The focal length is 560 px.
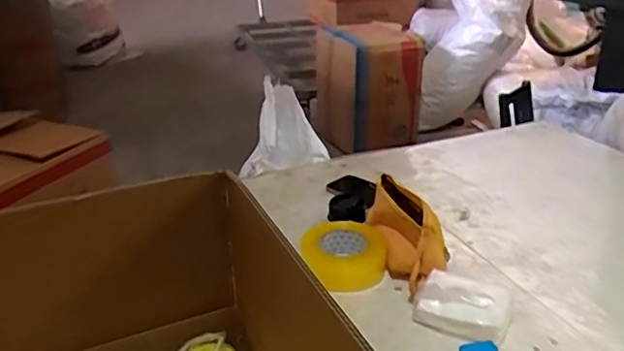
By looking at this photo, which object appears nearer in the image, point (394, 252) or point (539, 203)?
point (394, 252)

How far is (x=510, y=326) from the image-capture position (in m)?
0.769

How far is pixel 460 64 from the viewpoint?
2670 millimetres

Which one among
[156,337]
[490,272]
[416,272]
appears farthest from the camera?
[490,272]

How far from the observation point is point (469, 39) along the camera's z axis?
2639 mm

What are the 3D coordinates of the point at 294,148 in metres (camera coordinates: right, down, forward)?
(-0.048, -0.071, 1.509)

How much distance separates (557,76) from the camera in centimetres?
263.8

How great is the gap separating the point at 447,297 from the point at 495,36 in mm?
2069

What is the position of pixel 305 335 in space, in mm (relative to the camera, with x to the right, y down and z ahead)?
(-9, 232, 821)

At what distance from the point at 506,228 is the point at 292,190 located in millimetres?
437

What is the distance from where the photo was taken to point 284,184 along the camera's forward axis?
1208 millimetres

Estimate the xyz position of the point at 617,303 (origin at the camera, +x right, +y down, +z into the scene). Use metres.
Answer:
(0.439, 0.183, 0.809)

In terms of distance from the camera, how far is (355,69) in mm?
2661

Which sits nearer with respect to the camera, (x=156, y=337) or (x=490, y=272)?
(x=156, y=337)

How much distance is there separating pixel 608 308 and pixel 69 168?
1252 mm

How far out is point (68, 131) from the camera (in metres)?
1.298

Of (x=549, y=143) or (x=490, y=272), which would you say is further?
(x=549, y=143)

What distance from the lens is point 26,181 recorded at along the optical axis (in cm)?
125.8

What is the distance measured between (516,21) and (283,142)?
1.648 meters

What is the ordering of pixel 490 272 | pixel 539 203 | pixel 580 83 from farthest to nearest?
1. pixel 580 83
2. pixel 539 203
3. pixel 490 272

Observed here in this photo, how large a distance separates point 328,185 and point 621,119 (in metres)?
0.715

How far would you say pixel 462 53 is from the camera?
2649mm

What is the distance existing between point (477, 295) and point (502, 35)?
2.064m
